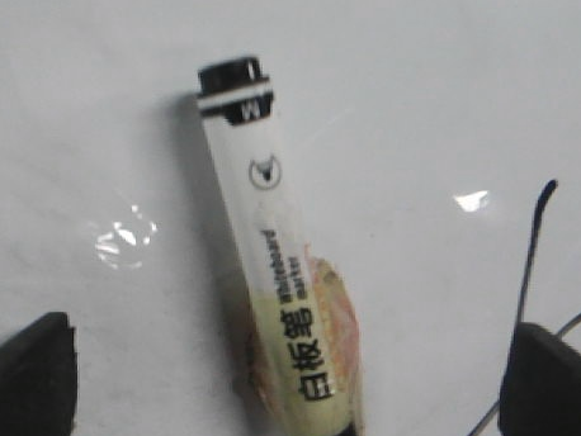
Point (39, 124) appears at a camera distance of 12.0 cm.
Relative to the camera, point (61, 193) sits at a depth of 12.5 cm.
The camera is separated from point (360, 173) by 15.7 cm.
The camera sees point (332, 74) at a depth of 14.8 cm.
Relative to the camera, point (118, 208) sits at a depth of 13.0 cm.
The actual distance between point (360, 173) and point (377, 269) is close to 2.7 cm.
